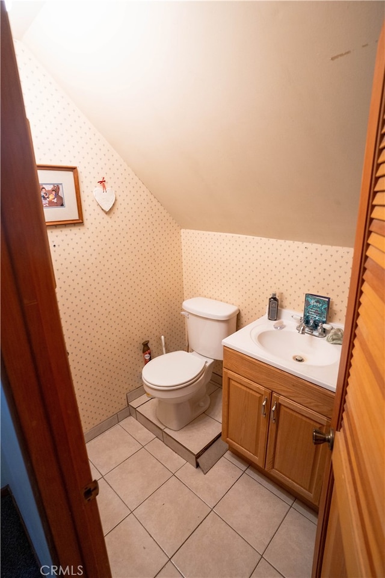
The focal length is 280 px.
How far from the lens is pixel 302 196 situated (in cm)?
136

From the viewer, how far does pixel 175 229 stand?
2.30 meters

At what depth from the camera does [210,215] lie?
193 centimetres

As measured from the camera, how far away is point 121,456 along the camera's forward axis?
188cm

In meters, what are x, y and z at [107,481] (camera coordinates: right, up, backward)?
(-0.52, -1.18, -1.71)

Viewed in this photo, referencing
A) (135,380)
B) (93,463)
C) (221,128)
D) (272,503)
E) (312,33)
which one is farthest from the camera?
(135,380)

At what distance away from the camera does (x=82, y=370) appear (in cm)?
189

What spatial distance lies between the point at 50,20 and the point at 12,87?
3.83ft

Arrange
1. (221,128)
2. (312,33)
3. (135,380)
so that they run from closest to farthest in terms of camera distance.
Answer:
(312,33) < (221,128) < (135,380)

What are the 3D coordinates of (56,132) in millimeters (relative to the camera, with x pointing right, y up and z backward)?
(-750, 863, -1538)

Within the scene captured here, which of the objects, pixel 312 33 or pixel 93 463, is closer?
pixel 312 33

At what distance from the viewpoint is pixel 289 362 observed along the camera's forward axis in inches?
53.4

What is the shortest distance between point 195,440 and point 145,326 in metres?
0.90

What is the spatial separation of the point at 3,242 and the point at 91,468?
75.3 inches

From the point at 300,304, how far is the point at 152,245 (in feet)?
3.75

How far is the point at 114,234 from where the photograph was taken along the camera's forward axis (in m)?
1.90

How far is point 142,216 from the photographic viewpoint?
80.1 inches

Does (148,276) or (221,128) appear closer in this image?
(221,128)

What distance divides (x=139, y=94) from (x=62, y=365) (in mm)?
1297

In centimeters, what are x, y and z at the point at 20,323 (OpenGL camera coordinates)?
(-29, -6, -47)

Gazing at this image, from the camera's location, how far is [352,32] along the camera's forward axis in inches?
30.1

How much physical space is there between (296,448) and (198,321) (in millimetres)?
1008

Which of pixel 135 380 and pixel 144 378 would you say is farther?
pixel 135 380
